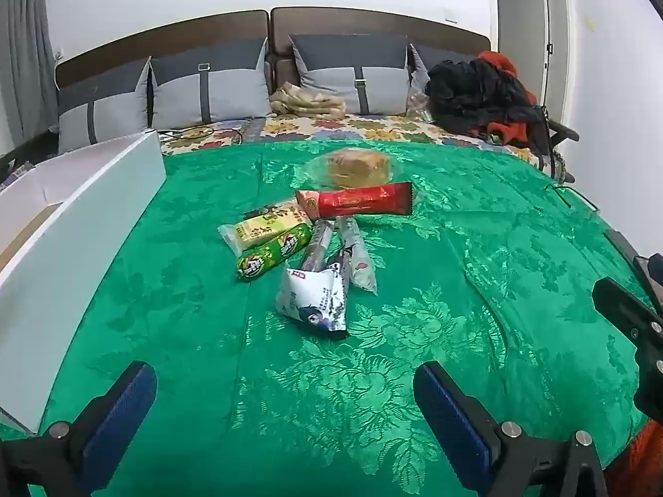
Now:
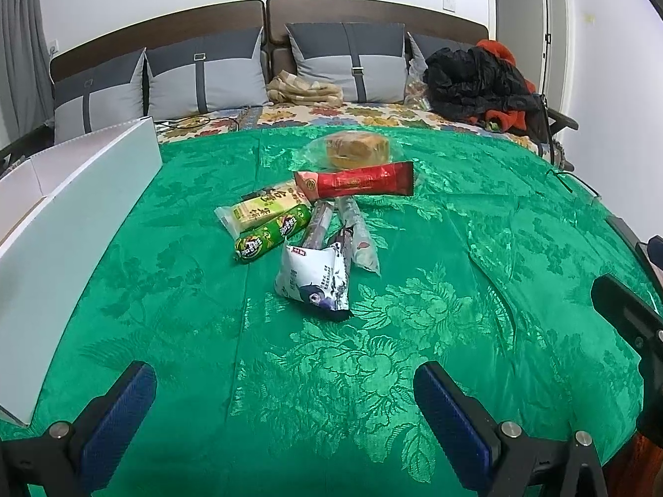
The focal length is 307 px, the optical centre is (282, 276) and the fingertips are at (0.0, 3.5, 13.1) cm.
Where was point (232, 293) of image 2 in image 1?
[234, 311]
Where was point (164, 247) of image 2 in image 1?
[168, 263]
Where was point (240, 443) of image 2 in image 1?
[239, 455]
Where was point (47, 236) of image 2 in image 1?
[55, 252]
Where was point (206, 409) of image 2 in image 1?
[207, 422]
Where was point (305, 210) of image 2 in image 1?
[305, 229]
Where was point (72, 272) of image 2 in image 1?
[78, 285]
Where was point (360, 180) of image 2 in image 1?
[360, 200]
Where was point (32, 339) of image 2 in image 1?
[40, 352]
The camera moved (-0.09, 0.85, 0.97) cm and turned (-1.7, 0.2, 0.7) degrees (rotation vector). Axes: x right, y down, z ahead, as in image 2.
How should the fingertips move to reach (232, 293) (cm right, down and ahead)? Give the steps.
Match in image 1: (234, 311)
Lens distortion: small
With the camera's turn undone = (234, 311) rotated by (1.7, -0.2, -0.7) degrees = (233, 302)
Disparity in y = 302 - 293 = 9 px, too small to triangulate
Depth by eye ≈ 25.8 cm
Right of the camera = (x - centre x) × depth / focal length = (232 - 282) × 25.8 / 307 = -4.2 cm
Down from the camera = (y - centre y) × depth / focal length = (293 - 276) × 25.8 / 307 = 1.4 cm
Offset = (right, down, depth) - fingertips = (-4.2, 1.4, 25.8) - (0.0, 3.5, 13.1) = (-4.2, -2.1, 12.7) cm
If I closed now, would that point be between the fingertips? no
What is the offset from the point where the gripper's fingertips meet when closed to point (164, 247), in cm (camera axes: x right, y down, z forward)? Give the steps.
Match in image 1: (168, 263)
Lens distortion: small
With the camera's turn undone = (168, 263) rotated by (1.7, -0.2, -0.7) degrees = (166, 255)
Disparity in y = 255 - 247 = 8 px, too small to triangulate
Depth by eye ≈ 31.9 cm
Right of the camera ≈ -13.0 cm
Down from the camera ≈ -3.1 cm
Offset = (right, down, depth) - fingertips = (-13.0, -3.1, 31.9) - (0.0, 3.5, 13.1) = (-13.0, -6.6, 18.8) cm
If I closed now, would that point be between the fingertips? no
